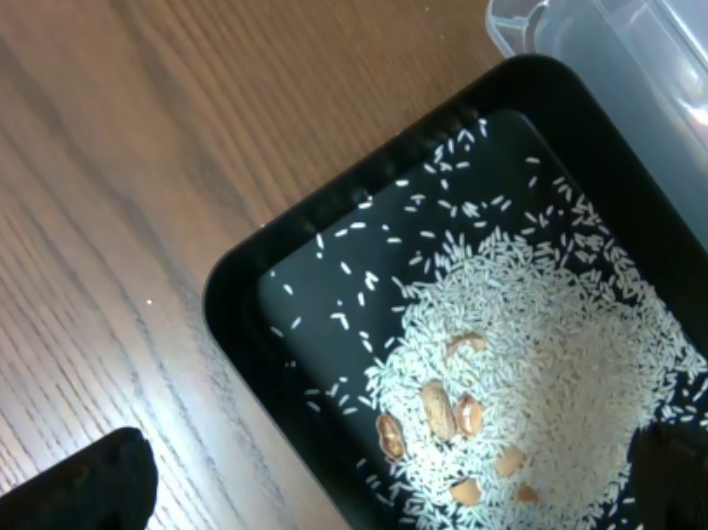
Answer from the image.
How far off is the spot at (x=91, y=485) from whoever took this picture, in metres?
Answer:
0.079 metres
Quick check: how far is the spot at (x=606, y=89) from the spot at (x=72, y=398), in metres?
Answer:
0.271 metres
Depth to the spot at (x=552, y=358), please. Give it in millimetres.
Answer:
263 millimetres
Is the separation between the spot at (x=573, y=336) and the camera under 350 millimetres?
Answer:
yep
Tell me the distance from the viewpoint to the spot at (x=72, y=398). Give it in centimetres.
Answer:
25.5 centimetres
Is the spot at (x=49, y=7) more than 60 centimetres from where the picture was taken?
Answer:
nope
